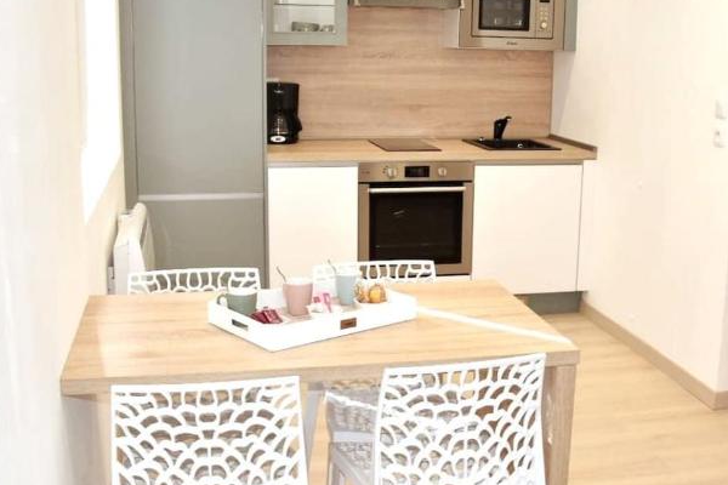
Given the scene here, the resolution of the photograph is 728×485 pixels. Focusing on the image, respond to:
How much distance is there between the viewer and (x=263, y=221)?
5192mm

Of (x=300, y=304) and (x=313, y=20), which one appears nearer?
(x=300, y=304)

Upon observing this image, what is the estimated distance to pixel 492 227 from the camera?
5455 mm

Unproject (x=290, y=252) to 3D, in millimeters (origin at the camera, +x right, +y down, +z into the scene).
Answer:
(-378, 54, 5281)

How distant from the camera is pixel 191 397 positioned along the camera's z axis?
124 inches

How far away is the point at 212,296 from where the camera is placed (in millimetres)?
3078

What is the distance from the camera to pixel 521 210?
17.9 ft

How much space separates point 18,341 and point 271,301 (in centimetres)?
105

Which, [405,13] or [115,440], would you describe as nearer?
[115,440]

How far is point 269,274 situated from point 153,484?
2926 millimetres

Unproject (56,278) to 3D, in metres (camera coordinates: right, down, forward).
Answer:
(-0.71, 0.08, 2.39)

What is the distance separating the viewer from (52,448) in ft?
7.35

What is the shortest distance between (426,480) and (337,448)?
15.0 inches

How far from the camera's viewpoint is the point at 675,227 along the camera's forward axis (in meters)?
4.60

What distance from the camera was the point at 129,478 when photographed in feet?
7.53

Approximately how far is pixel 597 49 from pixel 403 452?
3557mm

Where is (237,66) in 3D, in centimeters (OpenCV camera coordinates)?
(-61, -86, 496)

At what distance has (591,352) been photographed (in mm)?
5061

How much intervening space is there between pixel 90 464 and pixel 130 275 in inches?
29.2

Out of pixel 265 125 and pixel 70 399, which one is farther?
pixel 265 125

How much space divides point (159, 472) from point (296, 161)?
3036 mm

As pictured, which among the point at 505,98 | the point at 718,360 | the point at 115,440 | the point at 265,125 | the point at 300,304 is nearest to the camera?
the point at 115,440

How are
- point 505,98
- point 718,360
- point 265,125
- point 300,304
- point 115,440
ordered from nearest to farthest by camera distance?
1. point 115,440
2. point 300,304
3. point 718,360
4. point 265,125
5. point 505,98
